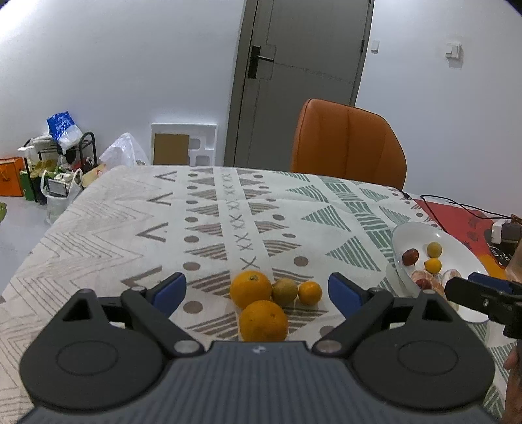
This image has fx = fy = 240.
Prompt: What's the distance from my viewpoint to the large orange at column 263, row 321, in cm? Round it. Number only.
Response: 18

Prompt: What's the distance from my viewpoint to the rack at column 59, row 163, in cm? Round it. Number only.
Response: 130

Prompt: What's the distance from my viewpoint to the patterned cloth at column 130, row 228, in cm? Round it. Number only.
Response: 29

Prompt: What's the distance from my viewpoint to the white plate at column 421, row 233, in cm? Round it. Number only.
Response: 34

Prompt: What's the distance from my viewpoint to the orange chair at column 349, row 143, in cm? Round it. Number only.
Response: 79

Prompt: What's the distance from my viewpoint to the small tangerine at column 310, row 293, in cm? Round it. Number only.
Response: 23

